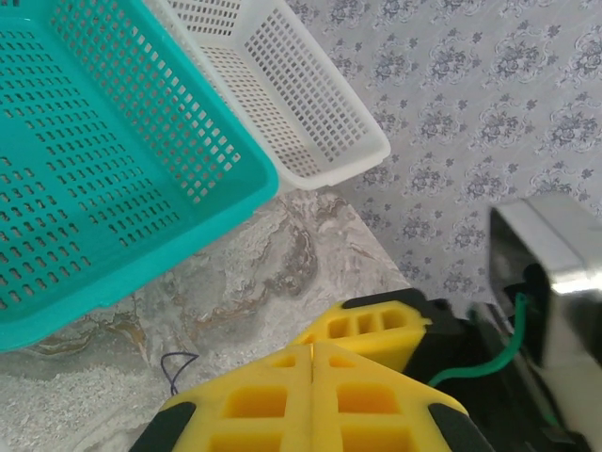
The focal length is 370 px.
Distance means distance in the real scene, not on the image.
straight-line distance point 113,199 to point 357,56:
43.3 cm.
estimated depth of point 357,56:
58.6 cm.
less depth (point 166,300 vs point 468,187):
Point 166,300.
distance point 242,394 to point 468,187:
56.7 cm.
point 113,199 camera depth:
34.7 cm.
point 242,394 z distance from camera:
7.1 cm.
